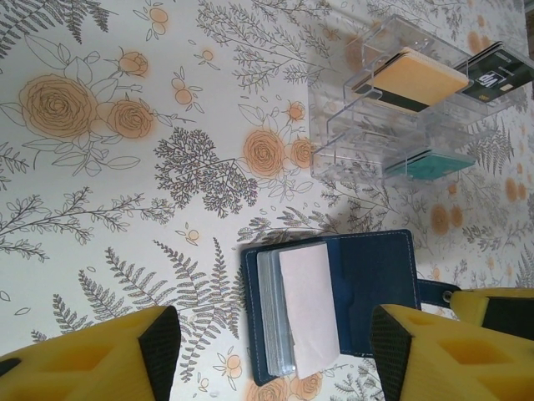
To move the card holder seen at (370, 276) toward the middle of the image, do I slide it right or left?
left
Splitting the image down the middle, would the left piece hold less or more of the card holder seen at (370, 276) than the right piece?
less
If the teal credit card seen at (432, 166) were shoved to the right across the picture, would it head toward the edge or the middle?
the edge
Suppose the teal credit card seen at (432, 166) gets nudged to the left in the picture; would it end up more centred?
yes
